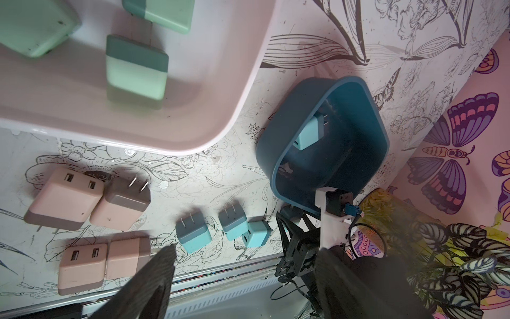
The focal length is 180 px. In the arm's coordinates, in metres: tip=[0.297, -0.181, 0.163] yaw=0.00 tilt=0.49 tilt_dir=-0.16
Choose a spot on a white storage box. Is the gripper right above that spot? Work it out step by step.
White storage box: at (221, 133)
Going straight down, the gripper lands at: (185, 139)
Error right in the image ≈ 0.021 m
Error up in the image ≈ 0.029 m
Image right, in the arm's axes = (cos(yaw), sin(yaw)) = (cos(0.00), sin(0.00)) = (1.000, 0.000)
Image up, in the arm's axes = (-sin(yaw), cos(yaw)) = (0.000, 1.000)
Move = error right · image right + error up · image up = 0.021 · (1.000, 0.000) + 0.029 · (0.000, 1.000) = (0.021, 0.029) m
Goal = tip + move = (0.297, -0.181) + (0.021, 0.029) = (0.318, -0.152) m
Distance to move = √(0.021² + 0.029²) = 0.036 m
Lined up (within 0.02 m)? 0.036 ≥ 0.02, so no
